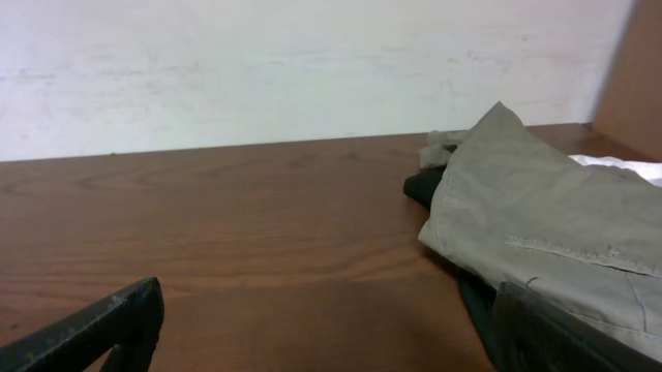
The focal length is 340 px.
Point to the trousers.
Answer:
(548, 227)

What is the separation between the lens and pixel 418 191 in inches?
16.65

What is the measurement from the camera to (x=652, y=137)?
51.3 centimetres

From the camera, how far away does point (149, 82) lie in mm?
544

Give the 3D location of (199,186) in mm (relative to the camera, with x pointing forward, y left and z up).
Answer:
(488, 187, -3)

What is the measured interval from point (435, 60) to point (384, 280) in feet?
1.34

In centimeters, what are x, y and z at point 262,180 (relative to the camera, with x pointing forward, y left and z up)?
(49.6, 9.7, 0.6)

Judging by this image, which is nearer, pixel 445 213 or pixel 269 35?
pixel 445 213

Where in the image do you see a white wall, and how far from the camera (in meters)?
[311,62], 0.549 meters

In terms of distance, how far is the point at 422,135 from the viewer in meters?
0.61

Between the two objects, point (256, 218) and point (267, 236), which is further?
point (256, 218)

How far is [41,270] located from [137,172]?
0.22 m

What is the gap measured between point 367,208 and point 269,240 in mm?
129

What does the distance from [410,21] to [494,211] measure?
1.181 feet

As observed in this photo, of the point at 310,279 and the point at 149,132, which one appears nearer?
the point at 310,279

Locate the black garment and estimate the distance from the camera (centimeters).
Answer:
(476, 301), 28.1 centimeters

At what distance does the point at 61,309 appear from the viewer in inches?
11.96

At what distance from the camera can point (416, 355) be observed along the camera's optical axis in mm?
253

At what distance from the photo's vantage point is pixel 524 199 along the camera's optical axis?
12.60 inches

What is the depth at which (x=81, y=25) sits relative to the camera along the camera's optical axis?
1.628 ft
